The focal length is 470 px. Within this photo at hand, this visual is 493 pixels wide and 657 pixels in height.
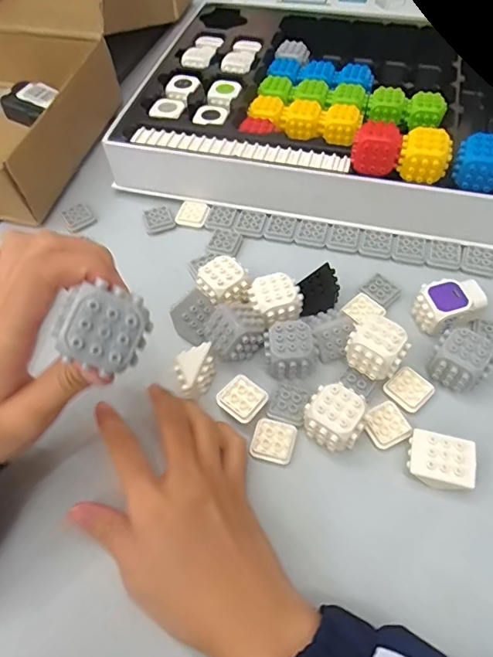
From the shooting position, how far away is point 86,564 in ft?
0.940

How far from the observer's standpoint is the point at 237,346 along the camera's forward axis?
1.083ft

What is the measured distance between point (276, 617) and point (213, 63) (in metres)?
0.496

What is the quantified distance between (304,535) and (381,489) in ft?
0.190

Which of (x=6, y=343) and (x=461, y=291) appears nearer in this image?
(x=6, y=343)

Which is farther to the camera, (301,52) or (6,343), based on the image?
(301,52)

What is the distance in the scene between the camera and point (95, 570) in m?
0.285

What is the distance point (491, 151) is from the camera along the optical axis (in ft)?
1.142

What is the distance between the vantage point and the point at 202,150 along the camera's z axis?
0.416 m

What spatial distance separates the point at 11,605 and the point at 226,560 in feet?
0.457

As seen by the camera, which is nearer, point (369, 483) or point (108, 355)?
point (108, 355)

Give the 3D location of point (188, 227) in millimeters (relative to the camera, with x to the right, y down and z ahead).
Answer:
(-53, -93, 431)

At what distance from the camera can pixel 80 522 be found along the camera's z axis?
275 millimetres

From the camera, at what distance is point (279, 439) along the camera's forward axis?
1.031 feet

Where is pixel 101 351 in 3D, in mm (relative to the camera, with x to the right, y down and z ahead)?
(-58, 9, 189)

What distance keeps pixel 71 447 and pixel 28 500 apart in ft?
0.135

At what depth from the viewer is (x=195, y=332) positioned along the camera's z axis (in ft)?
1.165

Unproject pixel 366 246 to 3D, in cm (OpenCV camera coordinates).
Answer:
(10.3, -7.1, 40.2)

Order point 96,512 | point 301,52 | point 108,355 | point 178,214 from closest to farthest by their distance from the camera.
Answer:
point 108,355 < point 96,512 < point 178,214 < point 301,52

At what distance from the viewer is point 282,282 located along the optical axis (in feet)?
1.150

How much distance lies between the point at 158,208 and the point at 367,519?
0.316 m

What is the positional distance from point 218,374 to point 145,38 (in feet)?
1.691

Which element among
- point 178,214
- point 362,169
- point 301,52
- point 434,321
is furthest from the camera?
point 301,52
